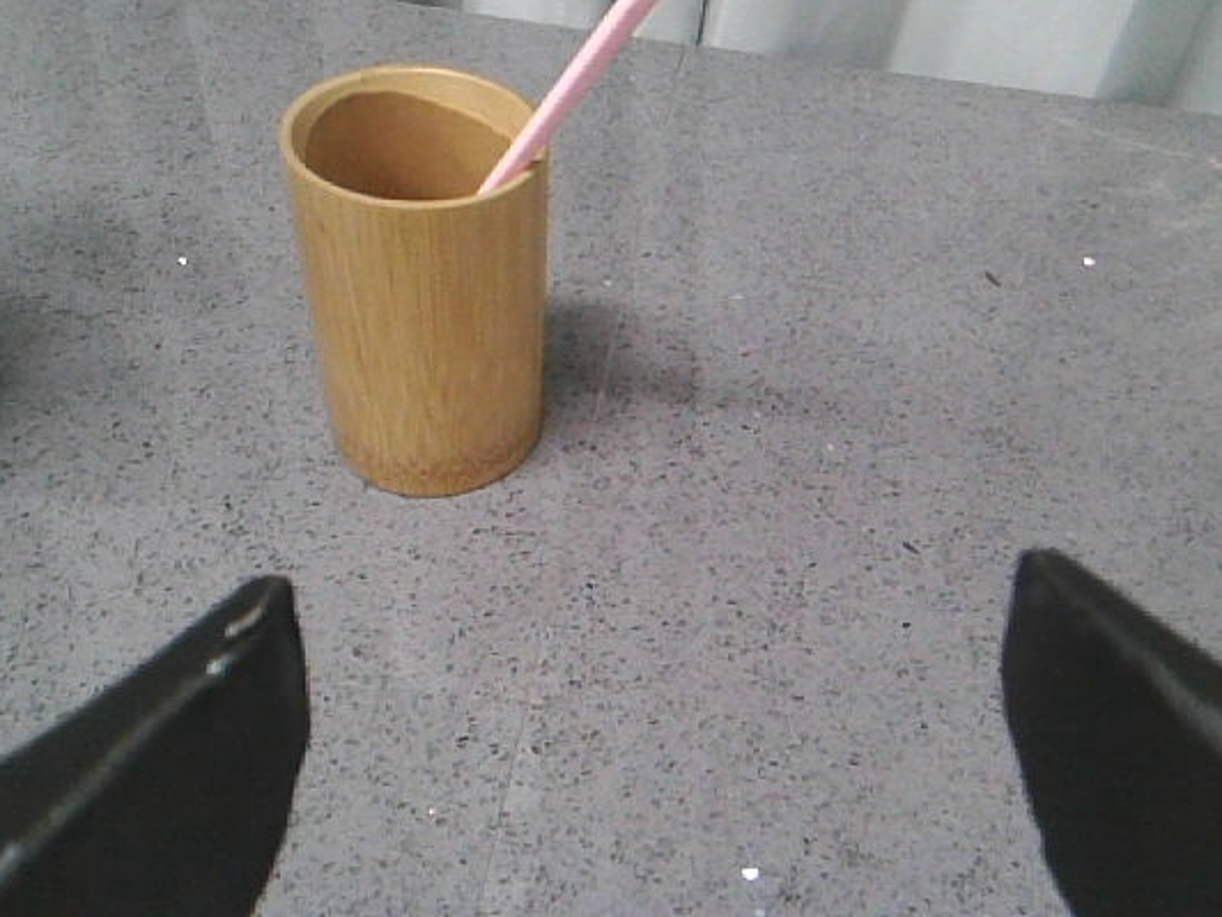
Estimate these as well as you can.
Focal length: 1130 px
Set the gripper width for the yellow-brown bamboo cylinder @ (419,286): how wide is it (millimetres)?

75 millimetres

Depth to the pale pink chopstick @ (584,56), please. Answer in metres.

0.304 metres

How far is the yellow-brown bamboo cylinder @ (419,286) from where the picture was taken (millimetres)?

336 millimetres

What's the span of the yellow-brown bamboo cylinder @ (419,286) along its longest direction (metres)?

0.146 metres

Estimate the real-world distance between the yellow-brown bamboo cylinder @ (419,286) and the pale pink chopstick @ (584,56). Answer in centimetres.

8.5 centimetres

